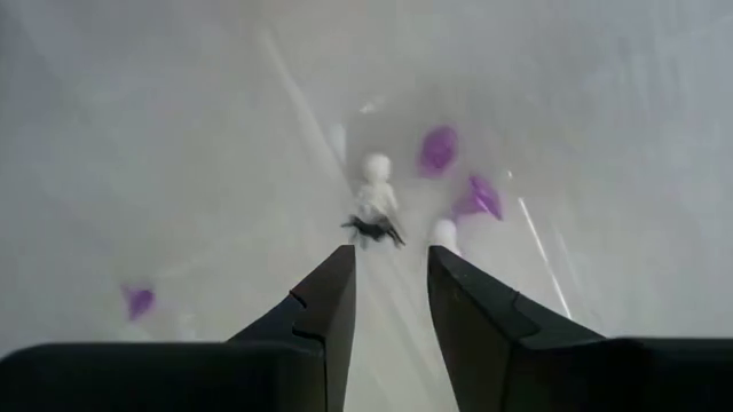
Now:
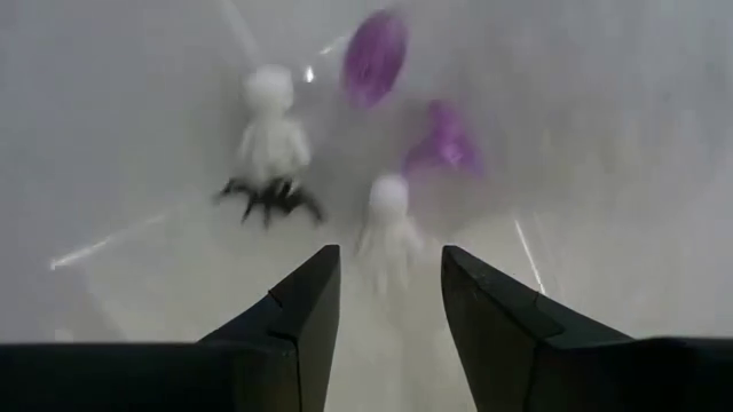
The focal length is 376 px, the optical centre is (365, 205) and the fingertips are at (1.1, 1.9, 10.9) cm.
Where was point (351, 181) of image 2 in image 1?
[421, 221]
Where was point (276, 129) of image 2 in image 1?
[378, 189]
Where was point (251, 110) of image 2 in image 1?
[364, 178]
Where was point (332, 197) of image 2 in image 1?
[409, 231]
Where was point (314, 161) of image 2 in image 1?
[400, 209]
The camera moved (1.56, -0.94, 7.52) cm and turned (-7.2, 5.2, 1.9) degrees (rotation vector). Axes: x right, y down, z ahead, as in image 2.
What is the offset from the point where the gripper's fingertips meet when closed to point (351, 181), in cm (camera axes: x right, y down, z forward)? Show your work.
In image 1: (421, 221)
Lens distortion: small
Corrected for the turn = (421, 221) rotated by (7.2, -5.2, -1.9) degrees = (386, 172)
Shift in x = 386 - 351 = 35 px
Pixels from centre = 386 - 365 = 21 px
Depth = (focal length * move right - pixels from centre * move ahead) / shift = (376 * 1.56 - 21 * 7.52) / 35 = (586.56 - 157.92) / 35 = 428.64 / 35 = 12.2 cm
Right of the camera = (x - centre x) * depth / focal length = (351 - 365) * 12.2 / 376 = -0.5 cm
Down from the camera = (y - centre y) * depth / focal length = (181 - 205) * 12.2 / 376 = -0.8 cm
From the fingertips = (right, down, depth) - fingertips = (-0.5, -0.8, 12.2) - (1.1, 1.9, 10.9) = (-1.6, -2.7, 1.3) cm
Between the fingers? no
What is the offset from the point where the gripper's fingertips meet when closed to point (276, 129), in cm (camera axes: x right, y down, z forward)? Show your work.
In image 1: (378, 189)
Lens distortion: small
Corrected for the turn = (378, 189) rotated by (7.2, -5.2, -1.9) degrees = (342, 141)
Shift in x = 342 - 276 = 66 px
Pixels from centre = 342 - 365 = -23 px
Depth = (focal length * move right - pixels from centre * move ahead) / shift = (376 * 1.56 - (-23) * 7.52) / 66 = (586.56 - (-172.96)) / 66 = 759.52 / 66 = 11.5 cm
Right of the camera = (x - centre x) * depth / focal length = (276 - 365) * 11.5 / 376 = -2.7 cm
Down from the camera = (y - centre y) * depth / focal length = (129 - 205) * 11.5 / 376 = -2.3 cm
From the fingertips = (right, down, depth) - fingertips = (-2.7, -2.3, 11.5) - (1.1, 1.9, 10.9) = (-3.8, -4.2, 0.6) cm
Between the fingers? no
